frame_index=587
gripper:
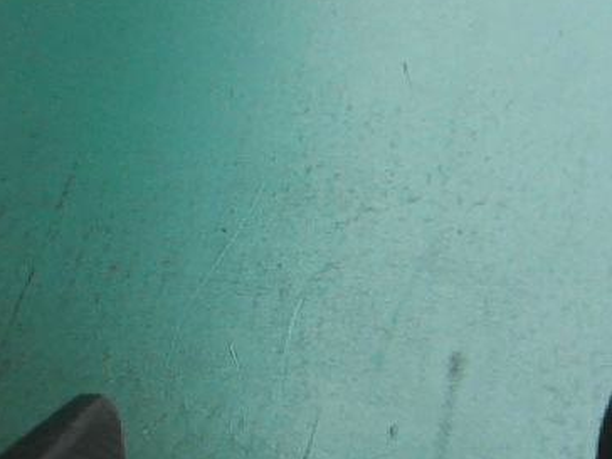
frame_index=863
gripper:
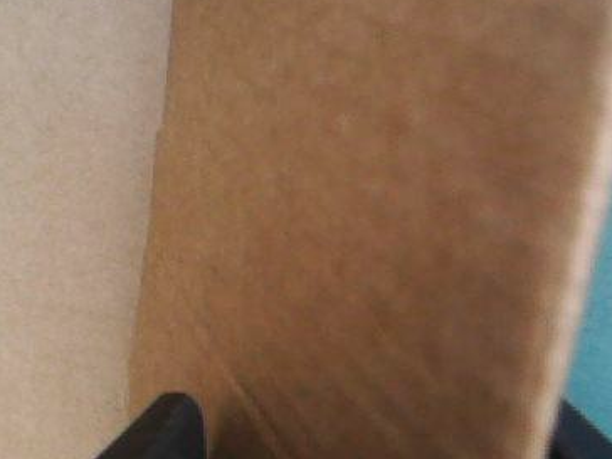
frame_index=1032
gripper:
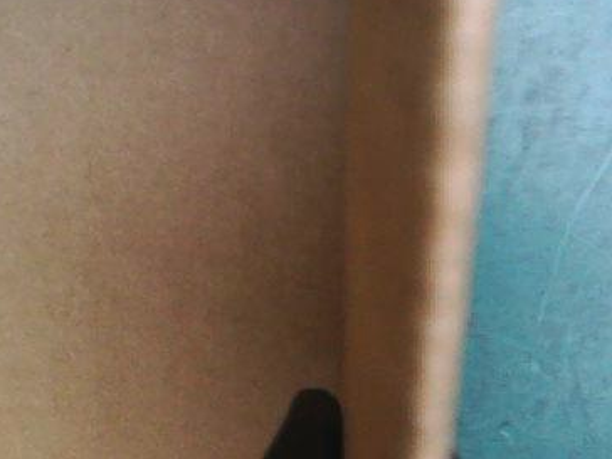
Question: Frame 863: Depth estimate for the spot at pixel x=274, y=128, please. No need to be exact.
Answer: about 120 mm

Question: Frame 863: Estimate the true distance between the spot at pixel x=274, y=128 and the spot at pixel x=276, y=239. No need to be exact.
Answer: about 16 mm

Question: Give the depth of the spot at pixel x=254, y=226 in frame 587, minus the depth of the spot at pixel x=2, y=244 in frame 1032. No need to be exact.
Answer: 200 mm

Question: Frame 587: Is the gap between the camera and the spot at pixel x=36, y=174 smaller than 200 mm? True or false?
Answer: false

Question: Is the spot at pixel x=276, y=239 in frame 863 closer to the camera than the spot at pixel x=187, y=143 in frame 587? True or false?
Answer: true

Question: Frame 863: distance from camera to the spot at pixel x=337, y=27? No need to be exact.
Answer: about 104 mm

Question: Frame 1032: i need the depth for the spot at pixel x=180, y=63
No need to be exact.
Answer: about 165 mm

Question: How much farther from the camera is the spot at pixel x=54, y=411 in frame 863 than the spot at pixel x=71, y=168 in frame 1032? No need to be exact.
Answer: 26 mm

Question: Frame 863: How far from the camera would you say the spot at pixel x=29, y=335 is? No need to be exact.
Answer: about 193 mm

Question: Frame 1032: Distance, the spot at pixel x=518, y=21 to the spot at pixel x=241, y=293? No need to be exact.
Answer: about 79 mm

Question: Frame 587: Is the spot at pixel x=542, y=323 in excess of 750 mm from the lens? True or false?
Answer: false

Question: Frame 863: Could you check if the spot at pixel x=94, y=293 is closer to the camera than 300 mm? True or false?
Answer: true

